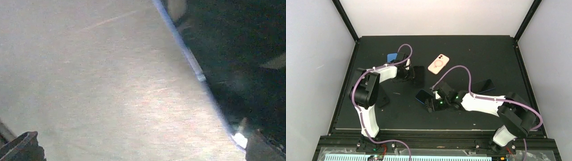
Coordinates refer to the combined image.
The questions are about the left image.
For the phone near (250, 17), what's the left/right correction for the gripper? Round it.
5 cm right.
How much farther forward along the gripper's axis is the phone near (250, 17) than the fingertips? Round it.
5 cm.
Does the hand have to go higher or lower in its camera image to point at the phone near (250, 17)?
Up.
